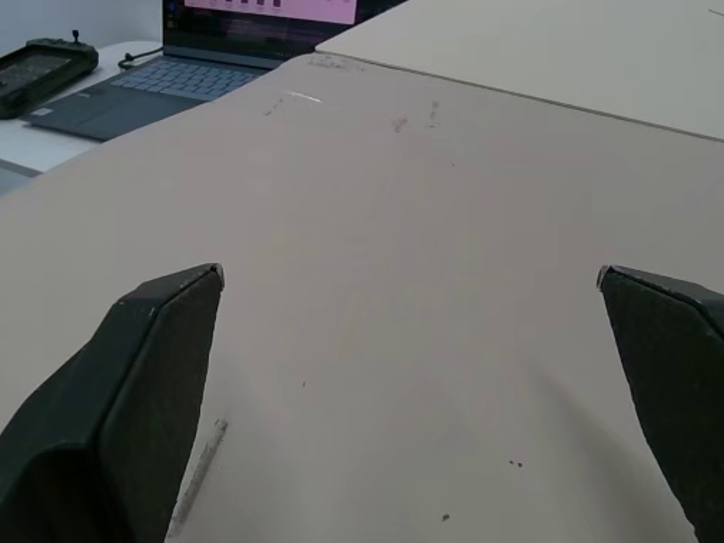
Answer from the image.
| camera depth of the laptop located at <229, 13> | 716 mm |
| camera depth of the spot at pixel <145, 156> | 201 mm |
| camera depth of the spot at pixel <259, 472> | 106 mm |
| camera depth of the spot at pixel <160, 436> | 74 mm |
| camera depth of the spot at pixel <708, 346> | 73 mm |
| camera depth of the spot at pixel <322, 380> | 125 mm |
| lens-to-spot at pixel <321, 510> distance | 102 mm |
